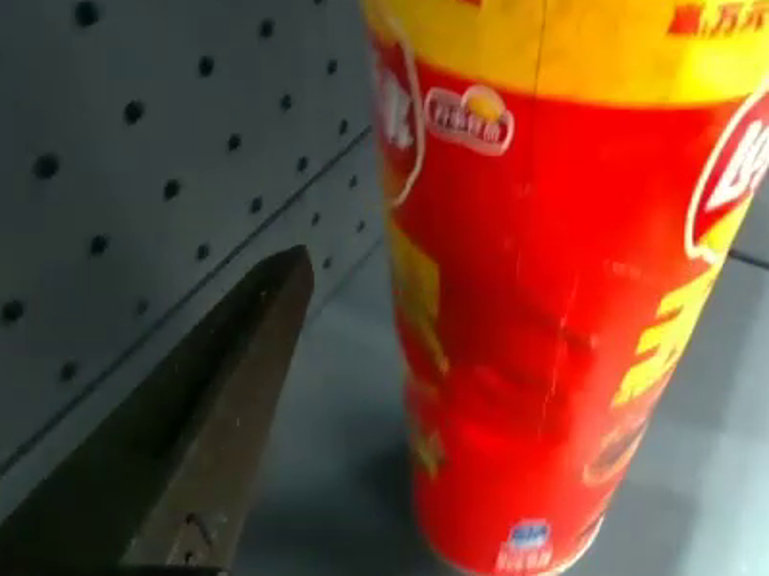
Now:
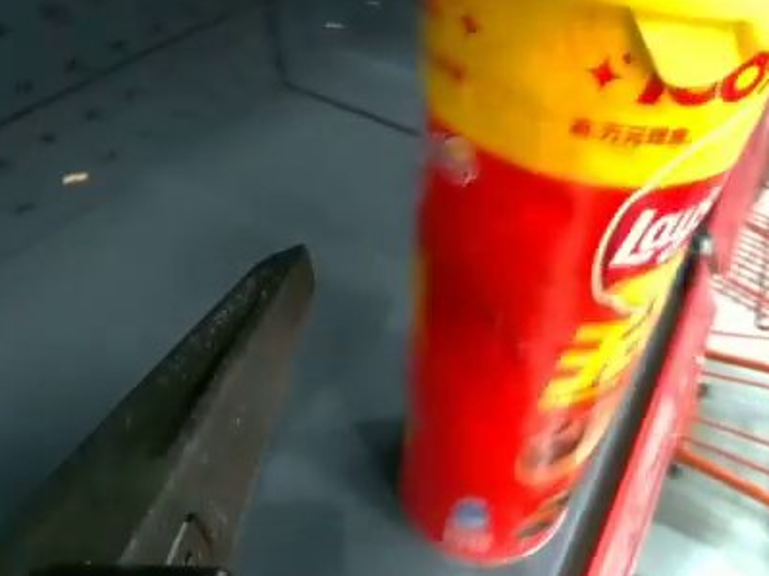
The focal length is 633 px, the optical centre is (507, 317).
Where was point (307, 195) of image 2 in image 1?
hidden
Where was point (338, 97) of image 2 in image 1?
hidden
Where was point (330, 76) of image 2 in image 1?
hidden
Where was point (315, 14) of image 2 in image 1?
hidden
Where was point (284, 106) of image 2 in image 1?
hidden
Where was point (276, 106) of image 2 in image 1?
hidden
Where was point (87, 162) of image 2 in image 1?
hidden
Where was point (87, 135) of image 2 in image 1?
hidden
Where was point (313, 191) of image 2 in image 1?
hidden
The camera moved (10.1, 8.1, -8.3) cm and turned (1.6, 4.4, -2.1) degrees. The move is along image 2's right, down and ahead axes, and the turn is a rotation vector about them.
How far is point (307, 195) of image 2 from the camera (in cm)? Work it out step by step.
In image 1: hidden, so can't triangulate
Depth by eye ≈ 33.8 cm
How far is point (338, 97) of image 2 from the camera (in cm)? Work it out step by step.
In image 1: hidden, so can't triangulate
Depth by eye ≈ 40.1 cm
